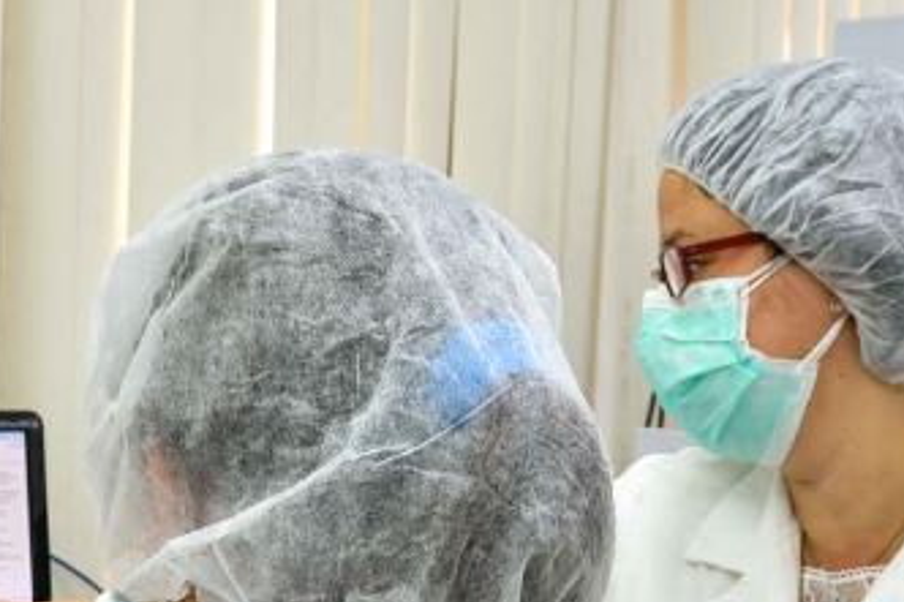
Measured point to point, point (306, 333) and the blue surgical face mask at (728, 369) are 0.69 meters apart.
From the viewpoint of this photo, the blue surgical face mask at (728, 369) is 2.18 meters away.
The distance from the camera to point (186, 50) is 2.88 meters.
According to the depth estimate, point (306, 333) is 1.57 meters from the camera.
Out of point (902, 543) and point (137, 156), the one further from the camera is point (137, 156).
